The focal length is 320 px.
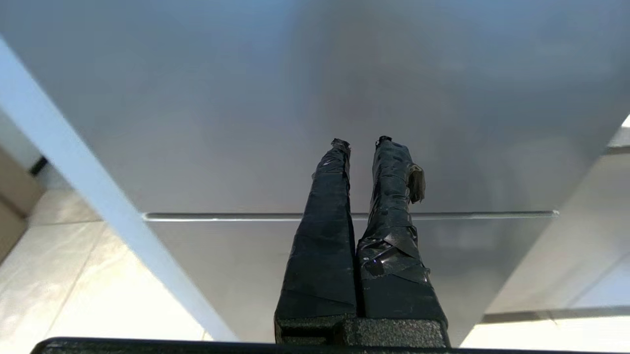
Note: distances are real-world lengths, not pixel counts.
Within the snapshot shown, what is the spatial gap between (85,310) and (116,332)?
0.223m

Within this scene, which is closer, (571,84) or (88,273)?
(571,84)

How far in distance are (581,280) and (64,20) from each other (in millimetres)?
1139

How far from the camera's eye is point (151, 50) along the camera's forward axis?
0.295 metres

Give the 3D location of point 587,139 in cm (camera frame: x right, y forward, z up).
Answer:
(29.2, 34.3, 4.5)

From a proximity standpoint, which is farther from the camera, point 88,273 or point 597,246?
point 88,273

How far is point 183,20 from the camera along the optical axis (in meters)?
0.274

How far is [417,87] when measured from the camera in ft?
1.011

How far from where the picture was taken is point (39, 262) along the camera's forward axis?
61.11 inches

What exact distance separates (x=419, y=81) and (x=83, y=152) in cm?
40.8

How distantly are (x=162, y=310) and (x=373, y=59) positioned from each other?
1.220m

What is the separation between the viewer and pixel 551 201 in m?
0.412

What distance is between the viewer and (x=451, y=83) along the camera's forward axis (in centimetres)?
30.3

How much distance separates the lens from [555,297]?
90.3 cm

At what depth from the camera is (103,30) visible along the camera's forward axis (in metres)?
0.284

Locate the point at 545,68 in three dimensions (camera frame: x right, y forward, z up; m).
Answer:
(0.207, 0.288, 0.103)

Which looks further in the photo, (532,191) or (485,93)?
(532,191)

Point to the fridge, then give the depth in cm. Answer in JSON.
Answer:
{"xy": [246, 98], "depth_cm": 32.5}
